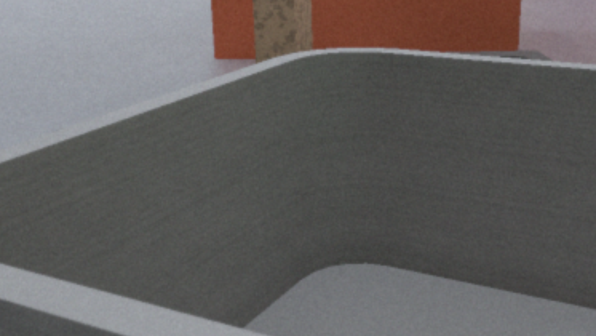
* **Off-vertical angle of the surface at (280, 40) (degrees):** 0
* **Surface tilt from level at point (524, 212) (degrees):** 90
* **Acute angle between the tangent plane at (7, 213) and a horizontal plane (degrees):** 90
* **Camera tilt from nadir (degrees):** 71
